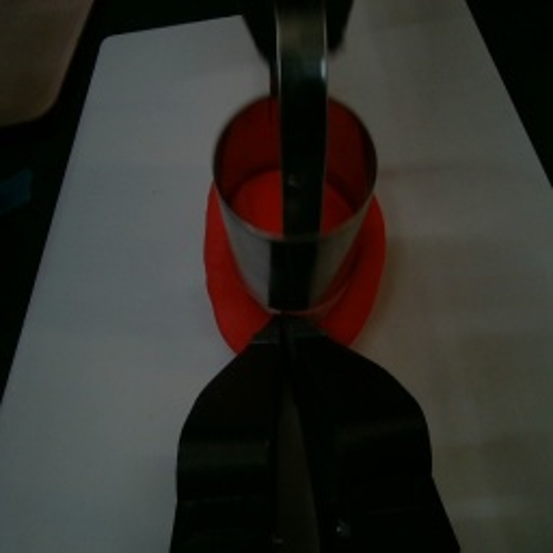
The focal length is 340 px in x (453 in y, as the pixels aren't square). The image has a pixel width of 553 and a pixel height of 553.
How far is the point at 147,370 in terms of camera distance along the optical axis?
0.152 metres

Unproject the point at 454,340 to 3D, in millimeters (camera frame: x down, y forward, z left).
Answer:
(20, 141, -75)

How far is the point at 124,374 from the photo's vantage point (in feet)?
0.496

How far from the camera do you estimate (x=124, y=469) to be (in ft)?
0.451

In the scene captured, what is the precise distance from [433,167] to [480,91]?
0.055m

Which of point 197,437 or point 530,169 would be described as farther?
point 530,169

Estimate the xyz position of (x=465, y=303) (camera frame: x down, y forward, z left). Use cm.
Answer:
(0.9, 14.6, -8.2)

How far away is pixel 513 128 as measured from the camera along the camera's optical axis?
7.13 inches

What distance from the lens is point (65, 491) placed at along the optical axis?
13.6 centimetres

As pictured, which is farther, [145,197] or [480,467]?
[145,197]

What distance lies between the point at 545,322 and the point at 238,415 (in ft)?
0.445

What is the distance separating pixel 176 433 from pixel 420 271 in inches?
4.74

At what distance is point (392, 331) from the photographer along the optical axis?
14.6 centimetres

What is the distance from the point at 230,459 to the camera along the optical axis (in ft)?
0.230

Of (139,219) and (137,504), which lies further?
(139,219)

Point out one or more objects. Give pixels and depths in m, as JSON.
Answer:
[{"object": "white cutting board", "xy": [130, 262], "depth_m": 0.172}]

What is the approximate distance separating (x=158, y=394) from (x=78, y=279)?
0.216ft

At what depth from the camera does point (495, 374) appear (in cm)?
13.4
